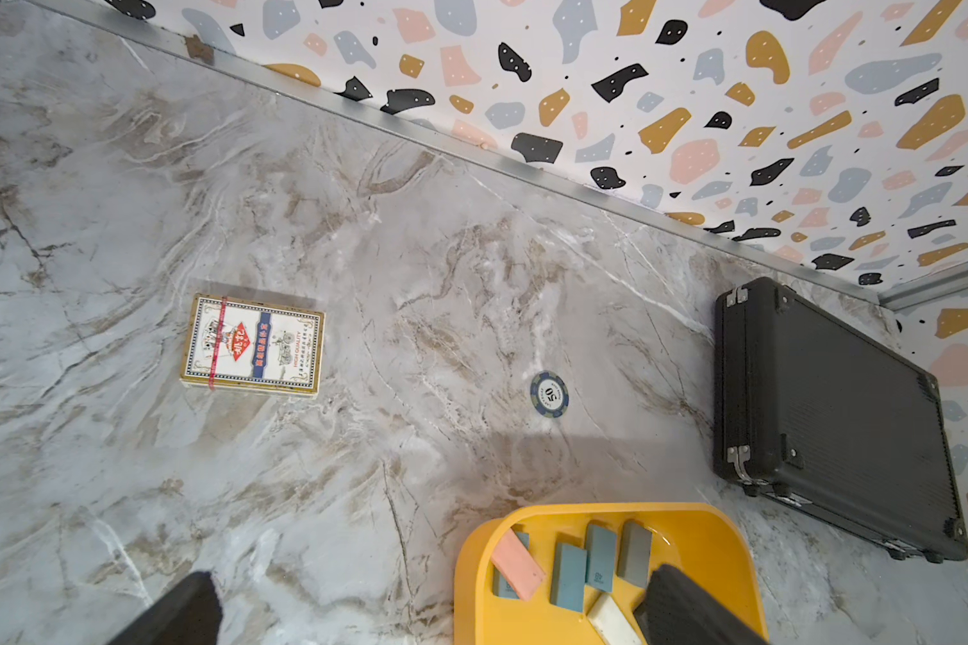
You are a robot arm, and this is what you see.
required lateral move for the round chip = Right.
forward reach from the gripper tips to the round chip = 27.1 centimetres.
